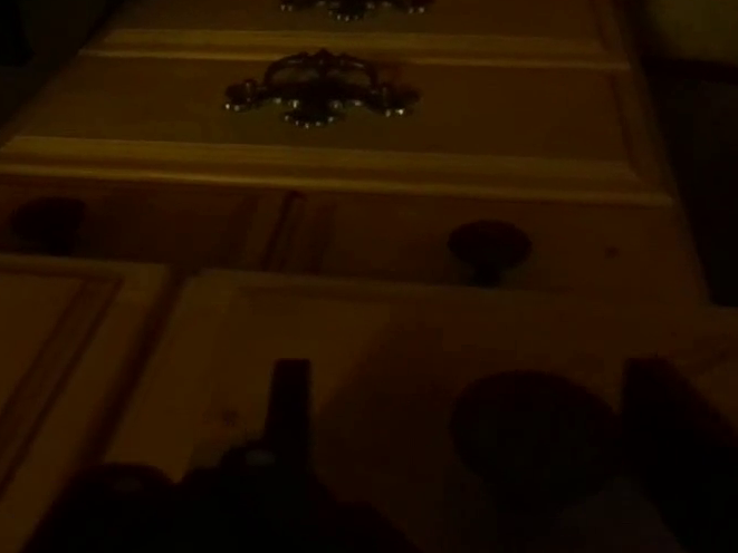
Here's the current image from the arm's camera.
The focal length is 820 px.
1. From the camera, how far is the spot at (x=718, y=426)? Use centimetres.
Around 13.5 cm.
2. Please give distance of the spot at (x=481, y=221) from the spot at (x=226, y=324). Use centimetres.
They're about 16.1 cm apart.
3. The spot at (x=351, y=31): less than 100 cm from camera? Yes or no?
yes
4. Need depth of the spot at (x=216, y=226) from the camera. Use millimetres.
About 374 mm from the camera.
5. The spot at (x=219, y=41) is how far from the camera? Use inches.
It's roughly 20.7 in from the lens.
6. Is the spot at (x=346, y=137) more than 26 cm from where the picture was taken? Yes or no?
yes
